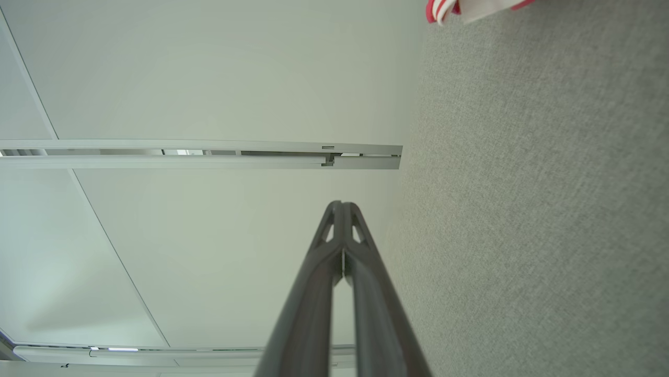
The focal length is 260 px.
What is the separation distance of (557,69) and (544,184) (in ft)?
0.212

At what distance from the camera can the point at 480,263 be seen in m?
0.208

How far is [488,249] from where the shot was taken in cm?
19.7

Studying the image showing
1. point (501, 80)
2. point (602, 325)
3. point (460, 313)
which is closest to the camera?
point (602, 325)

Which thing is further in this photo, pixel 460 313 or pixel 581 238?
pixel 460 313

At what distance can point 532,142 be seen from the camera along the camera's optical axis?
0.514 ft

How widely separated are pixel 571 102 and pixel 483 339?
0.183 metres

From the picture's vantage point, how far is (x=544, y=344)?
14.8 cm

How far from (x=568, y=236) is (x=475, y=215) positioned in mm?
81

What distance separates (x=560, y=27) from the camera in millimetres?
137

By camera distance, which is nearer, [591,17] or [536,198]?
[591,17]

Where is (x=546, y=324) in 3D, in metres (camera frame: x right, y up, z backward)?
(0.126, -0.082, -0.147)

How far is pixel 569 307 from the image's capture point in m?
0.133

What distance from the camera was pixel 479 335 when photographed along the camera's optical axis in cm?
21.0

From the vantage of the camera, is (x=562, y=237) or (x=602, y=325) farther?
(x=562, y=237)

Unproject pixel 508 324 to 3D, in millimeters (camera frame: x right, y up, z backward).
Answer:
(123, -97, -176)

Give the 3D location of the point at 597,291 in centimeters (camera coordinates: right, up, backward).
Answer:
(12.8, -5.1, -11.9)

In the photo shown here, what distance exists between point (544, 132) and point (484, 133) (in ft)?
0.189

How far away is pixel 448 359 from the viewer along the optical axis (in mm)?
258

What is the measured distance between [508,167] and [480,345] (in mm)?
149

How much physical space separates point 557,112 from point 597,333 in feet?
0.378

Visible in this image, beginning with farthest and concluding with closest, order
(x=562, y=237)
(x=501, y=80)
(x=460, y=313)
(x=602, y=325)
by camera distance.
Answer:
(x=460, y=313) > (x=501, y=80) > (x=562, y=237) > (x=602, y=325)

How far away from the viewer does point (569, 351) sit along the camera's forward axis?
133 millimetres
